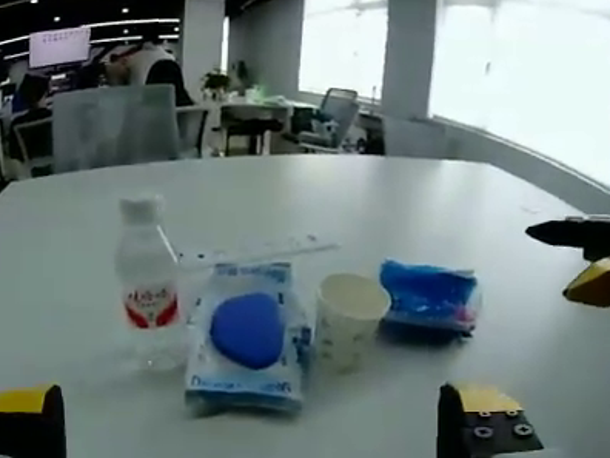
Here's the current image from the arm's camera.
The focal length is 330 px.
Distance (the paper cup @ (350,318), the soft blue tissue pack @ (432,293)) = 15 centimeters.
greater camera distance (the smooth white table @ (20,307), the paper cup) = The smooth white table.
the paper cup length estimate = 9 centimeters.
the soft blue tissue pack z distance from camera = 35 centimeters.
